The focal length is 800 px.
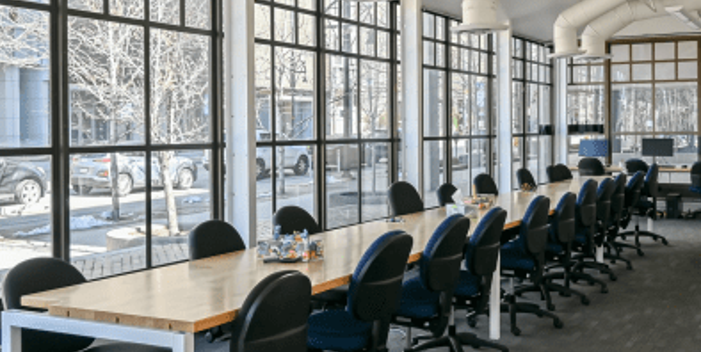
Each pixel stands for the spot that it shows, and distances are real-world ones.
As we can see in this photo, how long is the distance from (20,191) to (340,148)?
352 centimetres

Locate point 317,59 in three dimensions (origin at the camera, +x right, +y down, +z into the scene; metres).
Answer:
(-0.30, -1.09, 7.50)

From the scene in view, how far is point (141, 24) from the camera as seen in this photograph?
18.5 feet

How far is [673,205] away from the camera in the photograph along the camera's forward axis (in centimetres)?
1262

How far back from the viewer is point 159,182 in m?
5.90

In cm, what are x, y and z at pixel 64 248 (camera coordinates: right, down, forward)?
(-180, 45, 520)

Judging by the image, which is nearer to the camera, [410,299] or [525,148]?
[410,299]

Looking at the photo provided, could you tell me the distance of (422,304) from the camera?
4365mm

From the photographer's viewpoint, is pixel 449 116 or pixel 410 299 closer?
pixel 410 299

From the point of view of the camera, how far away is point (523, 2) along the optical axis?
1088 centimetres

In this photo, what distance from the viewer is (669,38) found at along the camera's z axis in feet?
43.4

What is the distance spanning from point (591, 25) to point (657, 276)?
470cm

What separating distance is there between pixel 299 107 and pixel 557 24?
4745 millimetres

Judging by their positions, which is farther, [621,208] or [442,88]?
[442,88]

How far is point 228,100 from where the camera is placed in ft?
20.8

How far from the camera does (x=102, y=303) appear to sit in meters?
3.36

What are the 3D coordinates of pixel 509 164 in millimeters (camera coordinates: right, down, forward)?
(2305, -169, 11486)

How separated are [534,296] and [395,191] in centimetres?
157

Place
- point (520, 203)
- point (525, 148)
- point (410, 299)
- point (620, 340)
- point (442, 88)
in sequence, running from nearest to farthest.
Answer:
point (410, 299), point (620, 340), point (520, 203), point (442, 88), point (525, 148)

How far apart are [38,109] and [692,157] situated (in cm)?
1128

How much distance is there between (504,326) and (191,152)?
2.71m

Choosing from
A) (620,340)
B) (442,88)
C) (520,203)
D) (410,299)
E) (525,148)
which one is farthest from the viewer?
(525,148)

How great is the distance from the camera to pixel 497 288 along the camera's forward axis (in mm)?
5620
